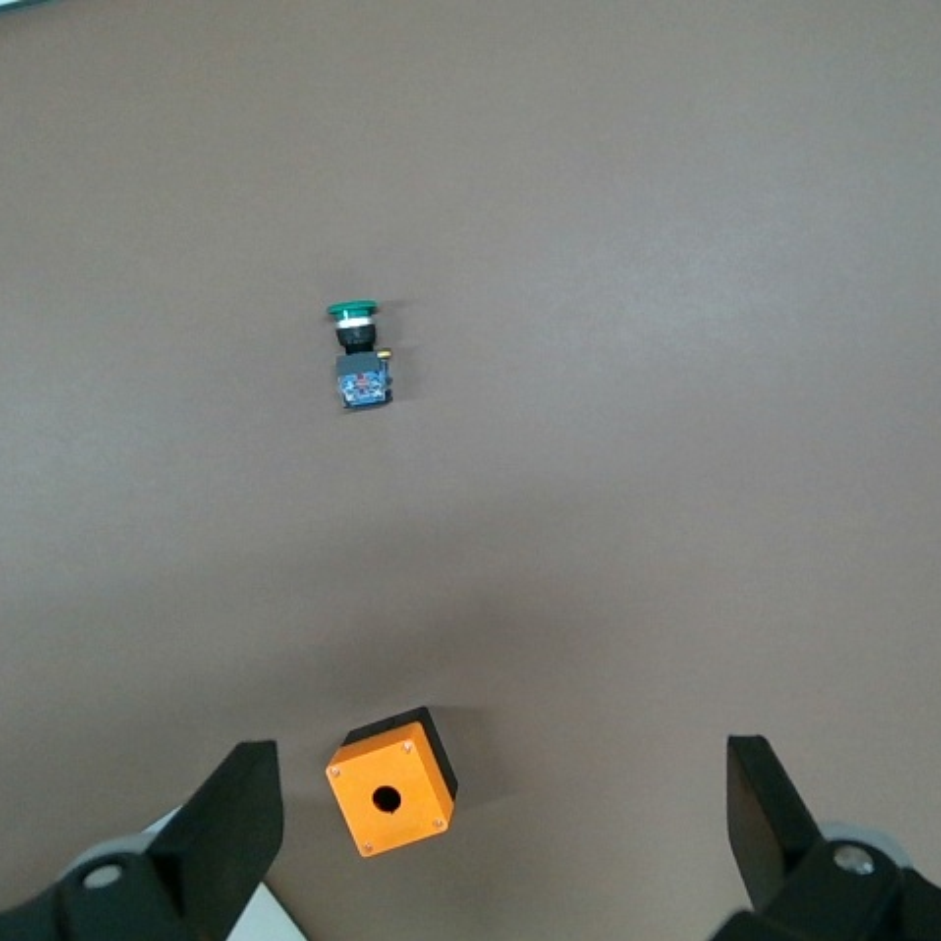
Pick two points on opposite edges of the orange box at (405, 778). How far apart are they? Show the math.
Physical size ≈ 8.7 cm
Opposite edges: (339, 803), (448, 763)
Size in the image = √((448 - 339)² + (803 - 763)²) = 116 px
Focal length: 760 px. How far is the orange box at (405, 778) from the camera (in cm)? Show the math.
Depth = focal length × physical size / size in the image = 760 × 8.7 / 116 = 57.0 cm
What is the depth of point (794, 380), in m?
0.593
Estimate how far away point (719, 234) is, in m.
0.581
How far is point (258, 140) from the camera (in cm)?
57.6
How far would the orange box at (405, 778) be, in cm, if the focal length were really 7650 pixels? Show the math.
Depth = focal length × physical size / size in the image = 7650 × 8.7 / 116 = 573.8 cm
